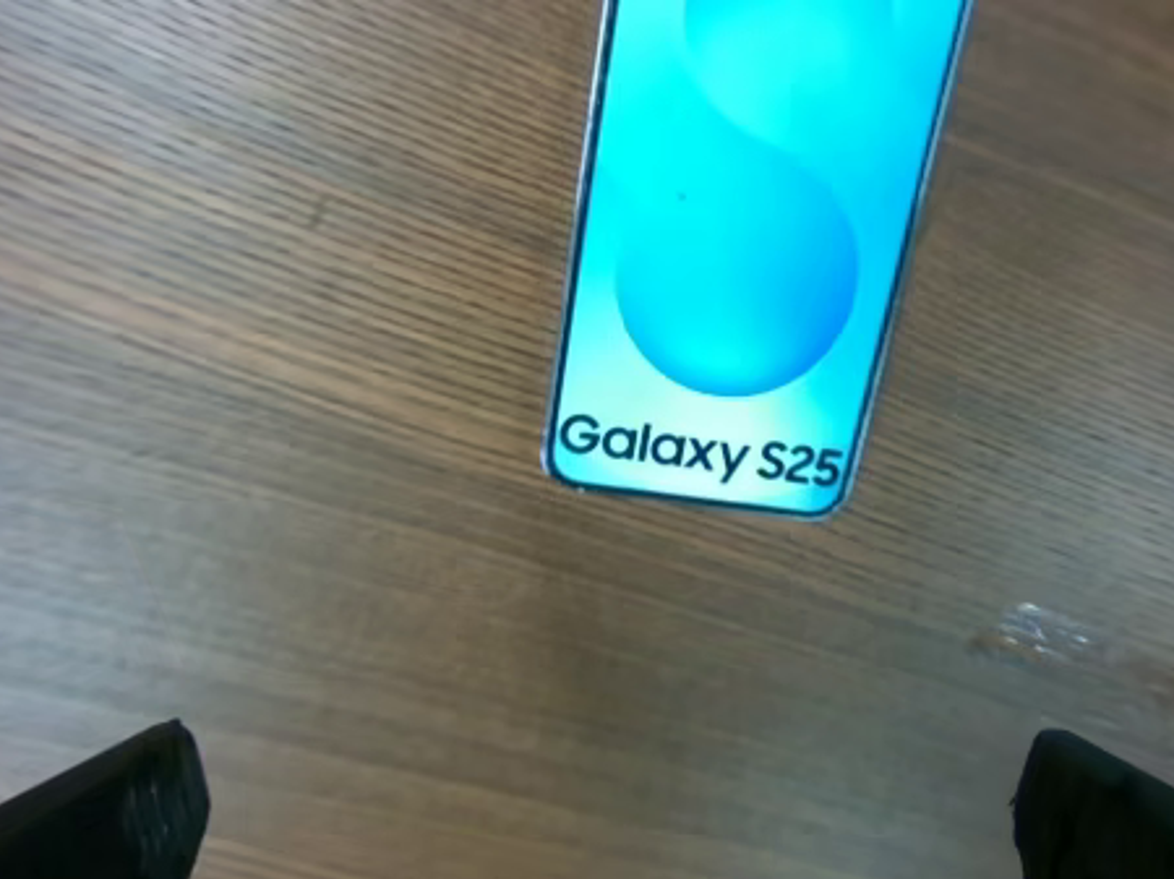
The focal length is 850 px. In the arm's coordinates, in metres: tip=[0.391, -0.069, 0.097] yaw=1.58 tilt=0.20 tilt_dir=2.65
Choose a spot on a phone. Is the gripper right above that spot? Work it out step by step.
Phone: pixel (770, 100)
Where the gripper would land: (578, 498)
Error right in the picture ≈ 0.038 m
Error up in the picture ≈ 0.084 m
Picture right, in the arm's axes = (cos(yaw), sin(yaw)) = (cos(1.58), sin(1.58)) = (-0.009, 1.000)
Picture up, in the arm's axes = (-sin(yaw), cos(yaw)) = (-1.000, -0.009)
Move = error right · picture right + error up · picture up = 0.038 · (-0.009, 1.000) + 0.084 · (-1.000, -0.009) = (-0.084, 0.037) m
New position = tip + move = (0.391, -0.069) + (-0.084, 0.037) = (0.307, -0.032) m
Distance to move = √((-0.084)² + 0.037²) = 0.092 m
Lined up (within 0.02 m)? 0.092 ≥ 0.02, so no
